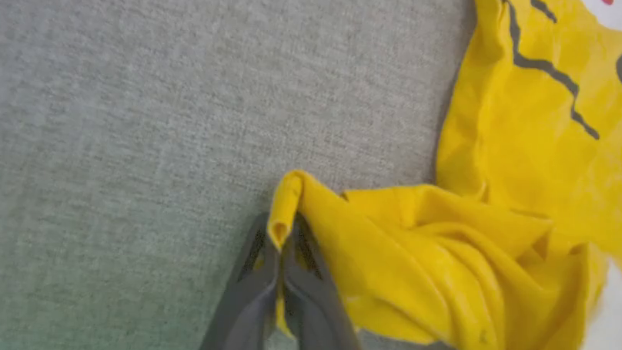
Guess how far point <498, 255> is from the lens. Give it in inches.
Approx. 4.8 in

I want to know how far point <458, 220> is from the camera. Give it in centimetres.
Approx. 12.4 cm

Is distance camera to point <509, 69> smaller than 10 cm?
No

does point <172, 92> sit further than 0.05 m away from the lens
Yes

